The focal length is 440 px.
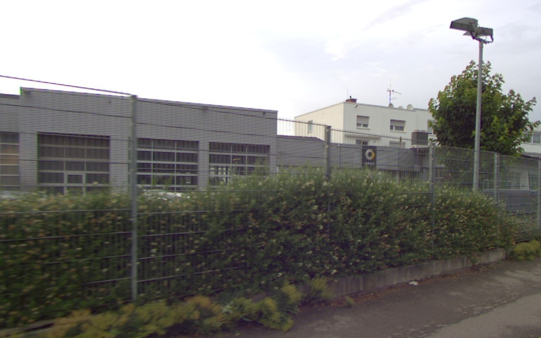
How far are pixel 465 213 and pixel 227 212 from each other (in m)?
4.83

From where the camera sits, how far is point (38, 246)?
357cm

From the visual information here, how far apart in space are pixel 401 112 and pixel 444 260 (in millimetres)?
44831

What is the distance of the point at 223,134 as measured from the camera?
93.8 feet

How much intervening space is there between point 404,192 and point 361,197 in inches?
47.0

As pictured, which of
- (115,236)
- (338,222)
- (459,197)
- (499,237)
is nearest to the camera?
(115,236)

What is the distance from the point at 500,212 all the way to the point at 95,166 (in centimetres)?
2312

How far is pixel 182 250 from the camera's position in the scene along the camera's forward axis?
4378 millimetres

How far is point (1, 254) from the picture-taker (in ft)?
11.0

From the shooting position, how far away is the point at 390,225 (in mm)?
6171

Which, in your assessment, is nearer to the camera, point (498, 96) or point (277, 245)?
point (277, 245)

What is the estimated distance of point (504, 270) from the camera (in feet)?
24.3

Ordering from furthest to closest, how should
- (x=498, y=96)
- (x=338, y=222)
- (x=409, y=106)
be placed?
(x=409, y=106) → (x=498, y=96) → (x=338, y=222)

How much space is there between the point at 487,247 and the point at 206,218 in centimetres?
602

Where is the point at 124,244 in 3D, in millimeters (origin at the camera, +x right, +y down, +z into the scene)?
(-1319, 658, 3987)

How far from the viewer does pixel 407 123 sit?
49998 mm

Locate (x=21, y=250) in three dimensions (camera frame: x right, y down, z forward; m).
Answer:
(-1.94, 0.62, 3.47)

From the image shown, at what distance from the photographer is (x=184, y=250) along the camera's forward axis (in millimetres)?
4374

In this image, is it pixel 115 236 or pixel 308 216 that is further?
pixel 308 216

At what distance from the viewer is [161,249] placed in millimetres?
4386

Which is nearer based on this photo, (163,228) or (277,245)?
(163,228)

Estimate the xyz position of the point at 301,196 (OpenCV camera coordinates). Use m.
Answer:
(0.37, 0.31, 5.14)

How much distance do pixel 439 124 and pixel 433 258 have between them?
8307 mm
